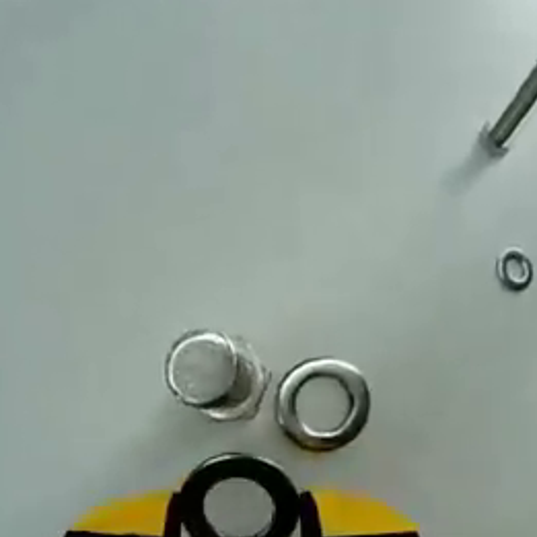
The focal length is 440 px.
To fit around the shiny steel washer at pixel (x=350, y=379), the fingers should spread 35 millimeters.
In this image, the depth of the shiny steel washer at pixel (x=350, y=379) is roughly 160 millimeters.
